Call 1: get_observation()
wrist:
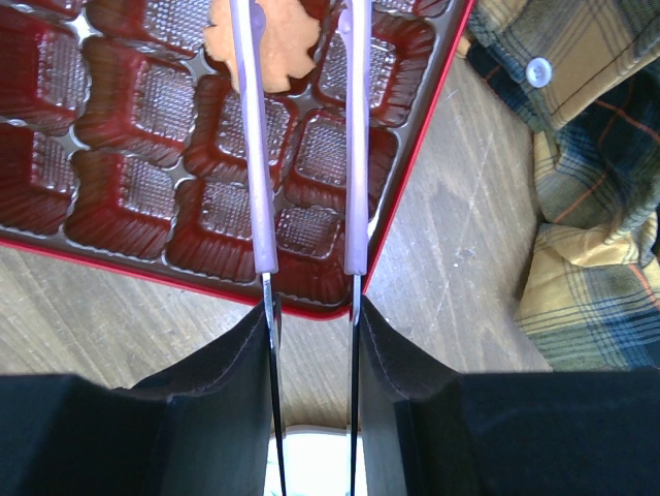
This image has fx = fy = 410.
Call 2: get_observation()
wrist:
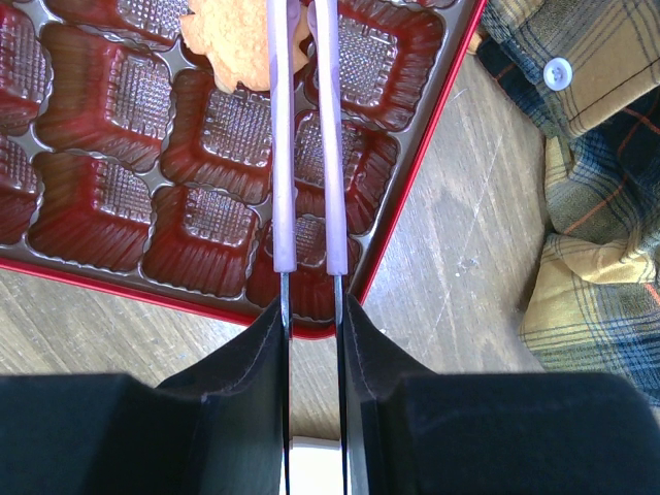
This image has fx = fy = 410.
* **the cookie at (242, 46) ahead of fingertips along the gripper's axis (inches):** 2.2
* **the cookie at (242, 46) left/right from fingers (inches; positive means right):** -0.9
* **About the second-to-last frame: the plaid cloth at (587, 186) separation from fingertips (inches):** 6.5
